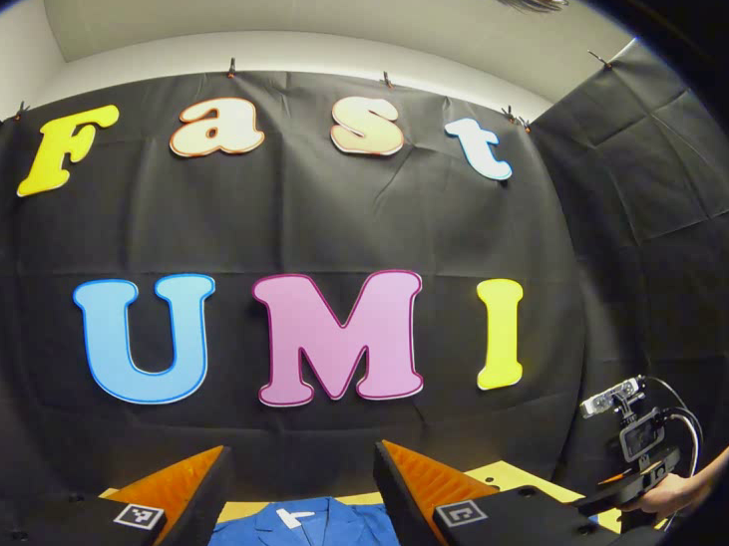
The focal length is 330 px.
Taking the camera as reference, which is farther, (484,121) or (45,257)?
(484,121)

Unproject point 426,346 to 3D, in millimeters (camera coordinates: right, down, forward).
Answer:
(135, 171, 650)

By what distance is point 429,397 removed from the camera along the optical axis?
64.2 centimetres

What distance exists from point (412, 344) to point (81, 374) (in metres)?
0.72

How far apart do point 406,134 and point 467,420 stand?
80.3cm

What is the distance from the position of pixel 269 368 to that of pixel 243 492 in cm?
36.5

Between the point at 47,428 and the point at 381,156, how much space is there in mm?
1112

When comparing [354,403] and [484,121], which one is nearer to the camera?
[354,403]

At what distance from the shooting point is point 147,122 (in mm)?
571

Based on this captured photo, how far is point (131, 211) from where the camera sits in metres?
0.53

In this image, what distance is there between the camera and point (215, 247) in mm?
570

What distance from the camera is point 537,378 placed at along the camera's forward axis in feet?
2.37

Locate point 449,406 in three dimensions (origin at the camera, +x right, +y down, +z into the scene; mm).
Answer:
(207, 333, 654)

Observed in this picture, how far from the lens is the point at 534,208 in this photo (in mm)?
792

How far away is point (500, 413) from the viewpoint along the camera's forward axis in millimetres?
688

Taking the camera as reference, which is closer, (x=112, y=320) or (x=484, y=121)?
(x=112, y=320)

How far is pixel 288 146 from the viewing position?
0.65 m

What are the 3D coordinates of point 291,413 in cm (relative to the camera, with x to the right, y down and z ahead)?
(-13.6, 31.8, 56.3)

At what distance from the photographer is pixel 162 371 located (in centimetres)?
50.3

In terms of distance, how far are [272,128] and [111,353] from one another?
663 millimetres

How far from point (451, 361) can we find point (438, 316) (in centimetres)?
11.8
